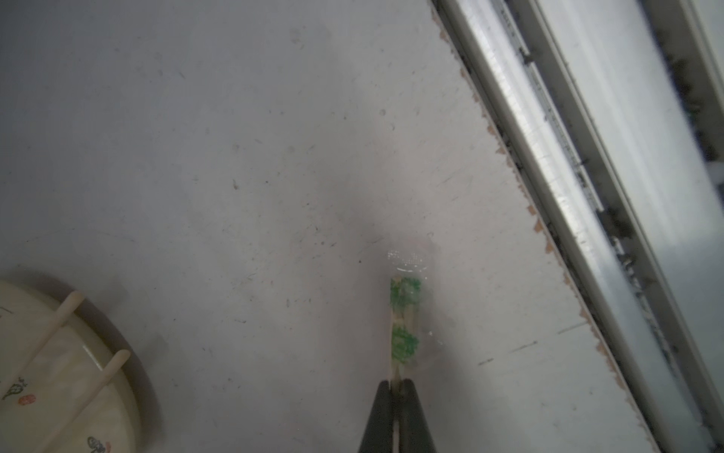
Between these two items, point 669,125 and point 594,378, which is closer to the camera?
point 669,125

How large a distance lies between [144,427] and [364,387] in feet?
0.550

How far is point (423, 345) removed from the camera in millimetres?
110

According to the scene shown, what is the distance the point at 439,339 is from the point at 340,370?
5.1cm

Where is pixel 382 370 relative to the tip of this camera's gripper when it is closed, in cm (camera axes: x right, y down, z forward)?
(-0.1, 0.4, 2.3)

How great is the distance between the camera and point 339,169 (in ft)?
0.330

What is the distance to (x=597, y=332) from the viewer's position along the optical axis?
0.096m

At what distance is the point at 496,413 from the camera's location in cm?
11.1

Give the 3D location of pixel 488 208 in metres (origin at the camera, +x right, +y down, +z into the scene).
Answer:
(0.038, -0.012, 0.093)

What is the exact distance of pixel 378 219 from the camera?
0.334 feet

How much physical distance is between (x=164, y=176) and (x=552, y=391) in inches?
7.56

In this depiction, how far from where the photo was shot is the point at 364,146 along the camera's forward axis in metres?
0.097

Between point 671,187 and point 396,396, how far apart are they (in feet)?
0.363

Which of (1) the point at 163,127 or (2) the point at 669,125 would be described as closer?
(2) the point at 669,125

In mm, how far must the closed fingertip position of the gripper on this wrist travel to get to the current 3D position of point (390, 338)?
21

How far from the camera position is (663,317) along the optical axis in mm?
93

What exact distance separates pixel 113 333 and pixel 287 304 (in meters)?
0.123

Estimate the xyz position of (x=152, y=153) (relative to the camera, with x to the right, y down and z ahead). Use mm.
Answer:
(-106, -39, 116)

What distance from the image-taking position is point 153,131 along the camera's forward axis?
0.370 feet

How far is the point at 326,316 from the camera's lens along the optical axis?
118 millimetres

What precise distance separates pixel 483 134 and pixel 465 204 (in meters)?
0.023

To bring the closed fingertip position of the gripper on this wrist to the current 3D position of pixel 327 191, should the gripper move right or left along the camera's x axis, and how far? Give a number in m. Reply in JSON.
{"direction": "left", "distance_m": 0.023}

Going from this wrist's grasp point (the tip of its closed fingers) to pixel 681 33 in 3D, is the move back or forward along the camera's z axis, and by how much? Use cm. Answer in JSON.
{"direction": "back", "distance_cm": 2.2}

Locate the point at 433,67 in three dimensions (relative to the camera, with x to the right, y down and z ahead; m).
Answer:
(0.017, -0.056, 0.086)
